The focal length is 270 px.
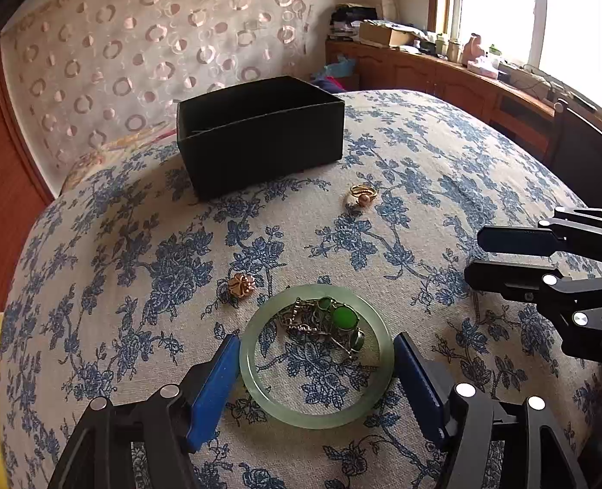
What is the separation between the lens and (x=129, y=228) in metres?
0.192

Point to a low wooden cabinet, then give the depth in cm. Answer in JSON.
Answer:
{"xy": [448, 79], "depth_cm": 105.4}

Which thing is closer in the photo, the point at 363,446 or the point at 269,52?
the point at 363,446

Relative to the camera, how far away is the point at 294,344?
0.122m

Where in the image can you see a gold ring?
(363,196)

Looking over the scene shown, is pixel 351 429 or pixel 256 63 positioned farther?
pixel 256 63

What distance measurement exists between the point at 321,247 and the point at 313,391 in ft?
0.281

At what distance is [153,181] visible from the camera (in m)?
0.238

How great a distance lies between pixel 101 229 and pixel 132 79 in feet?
6.345

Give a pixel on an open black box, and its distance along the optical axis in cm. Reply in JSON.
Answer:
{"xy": [260, 140], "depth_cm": 18.4}

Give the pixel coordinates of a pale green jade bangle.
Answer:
[314,417]

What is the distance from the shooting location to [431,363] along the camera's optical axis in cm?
8.2

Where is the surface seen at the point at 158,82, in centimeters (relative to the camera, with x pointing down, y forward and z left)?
(-119.5, 146.4, 104.5)

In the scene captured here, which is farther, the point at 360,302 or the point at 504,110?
the point at 504,110

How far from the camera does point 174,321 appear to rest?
134 mm

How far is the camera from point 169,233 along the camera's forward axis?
0.182 metres

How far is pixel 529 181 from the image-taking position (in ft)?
0.704

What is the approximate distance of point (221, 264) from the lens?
0.159 m

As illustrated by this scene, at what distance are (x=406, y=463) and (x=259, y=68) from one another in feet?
7.391

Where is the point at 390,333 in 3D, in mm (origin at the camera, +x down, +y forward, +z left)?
(43, 118, -43)

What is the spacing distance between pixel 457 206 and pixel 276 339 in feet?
0.551
